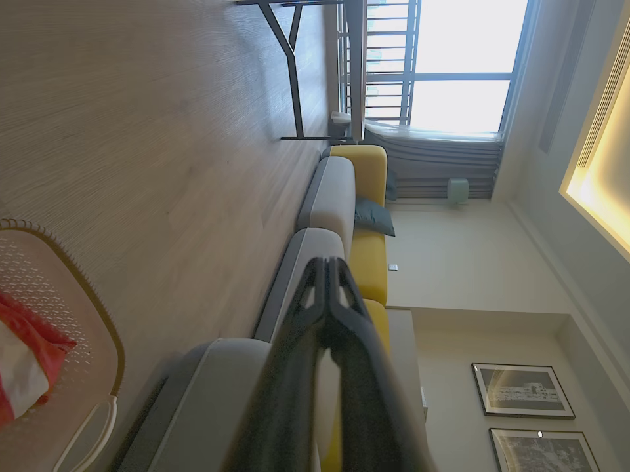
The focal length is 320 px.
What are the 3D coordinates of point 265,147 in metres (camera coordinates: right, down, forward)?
(-0.236, -0.420, 1.532)

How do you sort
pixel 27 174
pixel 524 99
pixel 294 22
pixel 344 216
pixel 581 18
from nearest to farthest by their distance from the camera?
1. pixel 27 174
2. pixel 294 22
3. pixel 344 216
4. pixel 581 18
5. pixel 524 99

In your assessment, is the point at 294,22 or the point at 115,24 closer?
the point at 115,24

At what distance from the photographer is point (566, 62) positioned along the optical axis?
268.5 cm

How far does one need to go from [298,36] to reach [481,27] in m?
2.165

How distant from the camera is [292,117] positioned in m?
1.979

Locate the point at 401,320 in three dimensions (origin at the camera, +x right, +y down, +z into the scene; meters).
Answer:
(0.659, 0.648, 2.453)

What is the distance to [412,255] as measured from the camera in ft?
10.365

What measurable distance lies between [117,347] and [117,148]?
1.326 feet

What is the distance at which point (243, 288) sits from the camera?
1.317 metres

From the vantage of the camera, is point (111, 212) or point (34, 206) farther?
point (111, 212)

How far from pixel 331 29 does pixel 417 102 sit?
1.249m

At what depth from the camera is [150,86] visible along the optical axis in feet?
2.451

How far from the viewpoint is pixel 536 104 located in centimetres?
301.4

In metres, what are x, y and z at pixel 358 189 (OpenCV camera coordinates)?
(0.439, -0.478, 3.239)

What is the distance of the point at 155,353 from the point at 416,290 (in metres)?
2.343

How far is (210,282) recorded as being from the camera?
3.429 ft

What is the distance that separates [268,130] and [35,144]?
1.148 metres

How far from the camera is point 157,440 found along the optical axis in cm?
63.2

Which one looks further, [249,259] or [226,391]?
[249,259]

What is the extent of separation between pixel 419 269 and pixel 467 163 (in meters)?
1.480

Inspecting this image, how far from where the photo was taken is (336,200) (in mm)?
2263

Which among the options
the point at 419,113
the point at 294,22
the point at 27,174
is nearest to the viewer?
the point at 27,174
